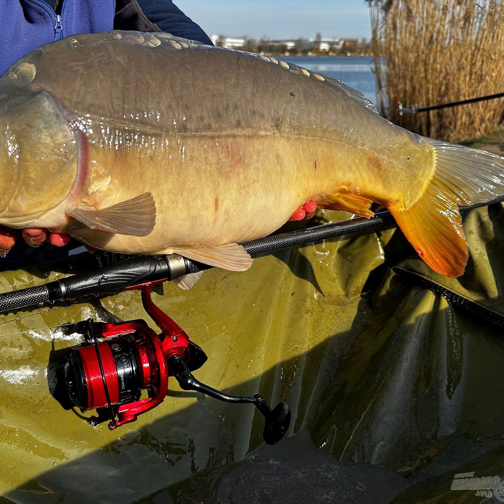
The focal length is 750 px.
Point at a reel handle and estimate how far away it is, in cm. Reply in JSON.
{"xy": [258, 401], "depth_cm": 60.7}
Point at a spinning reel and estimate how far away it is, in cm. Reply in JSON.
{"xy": [144, 369], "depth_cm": 60.2}
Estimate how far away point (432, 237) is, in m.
0.64
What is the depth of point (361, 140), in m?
0.60
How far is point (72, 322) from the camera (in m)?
0.66
